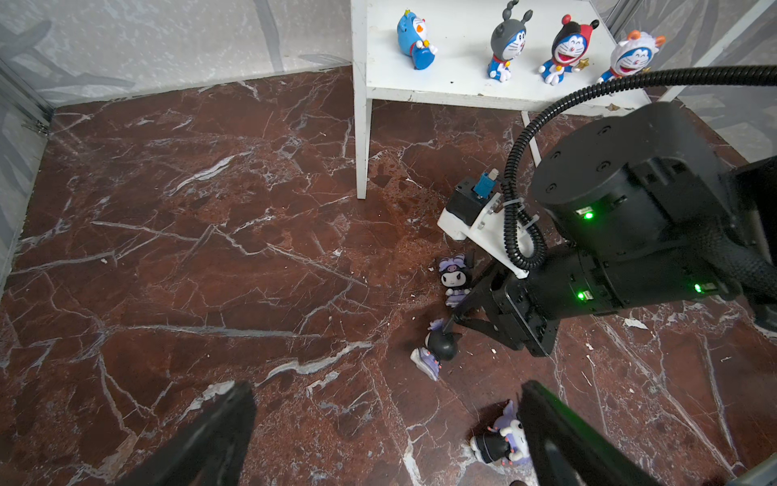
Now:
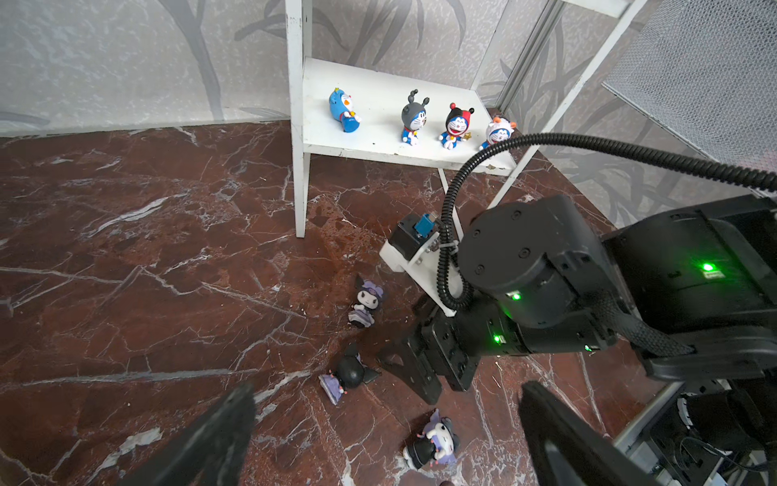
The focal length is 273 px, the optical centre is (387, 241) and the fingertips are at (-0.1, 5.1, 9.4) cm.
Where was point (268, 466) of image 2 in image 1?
[331, 432]
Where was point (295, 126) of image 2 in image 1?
[358, 66]
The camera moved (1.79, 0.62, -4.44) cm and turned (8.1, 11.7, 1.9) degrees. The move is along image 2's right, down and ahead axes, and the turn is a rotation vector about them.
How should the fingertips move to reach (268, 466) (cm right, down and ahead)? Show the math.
In image 1: (331, 432)
Lens distortion: small
Without the rotation = (331, 432) rotated by (-8.1, -11.7, -1.9) degrees = (266, 516)
Shift in y = 516 - 466 = 50 px
Pixels from centre = 516 - 241 = 275 px
Depth = (focal length · move down - pixels from centre · move ahead) / shift = (273 · 0.62 - 275 · (-4.44)) / 50 = (169.26 - (-1221)) / 50 = 1390.26 / 50 = 27.8 cm
Right of the camera ≈ -12.1 cm
Down from the camera ≈ 21.5 cm
Offset = (right, down, depth) - fingertips = (-12.1, 21.5, 27.8) - (-0.1, 5.1, 9.4) = (-12.0, 16.4, 18.4) cm
Between the fingers? no
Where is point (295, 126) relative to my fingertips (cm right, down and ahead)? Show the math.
In image 1: (358, 66)
Lens distortion: small
Without the rotation = (358, 66) rotated by (-8.1, -11.7, -1.9) degrees = (299, 112)
Shift in y = 112 - 126 = -14 px
Pixels from centre = 112 - 241 = -129 px
Depth = (focal length · move down - pixels from centre · move ahead) / shift = (273 · 0.62 - (-129) · (-4.44)) / (-14) = (169.26 - 572.76) / (-14) = -403.5 / (-14) = 28.8 cm
Right of the camera ≈ -9.7 cm
Down from the camera ≈ -11.4 cm
Offset = (right, down, depth) - fingertips = (-9.7, -11.4, 28.8) - (-0.1, 5.1, 9.4) = (-9.6, -16.5, 19.4) cm
Between the fingers? no
